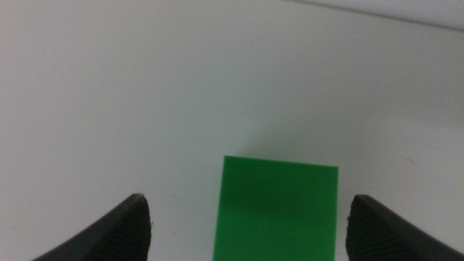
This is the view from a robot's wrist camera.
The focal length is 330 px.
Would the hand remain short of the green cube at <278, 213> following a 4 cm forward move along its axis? no
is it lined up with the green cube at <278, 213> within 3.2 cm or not yes
